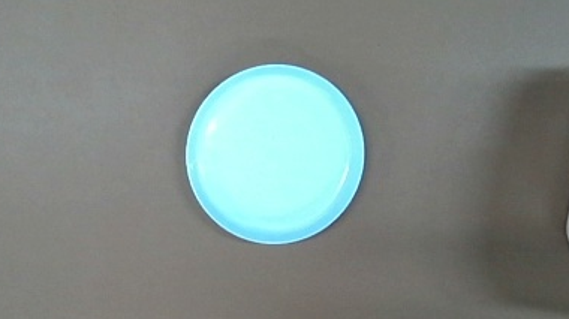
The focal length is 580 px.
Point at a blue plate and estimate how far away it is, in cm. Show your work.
Position in the image: (274, 141)
Endpoints: (274, 65), (274, 243)
Apparent size = 243 - 65 = 178 px
Real size ~ 18.5 cm
Depth = focal length * real size / apparent size = 580 * 18.5 / 178 = 60.3 cm
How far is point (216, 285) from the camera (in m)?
0.647
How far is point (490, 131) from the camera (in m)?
0.609
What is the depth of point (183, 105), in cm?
61.8
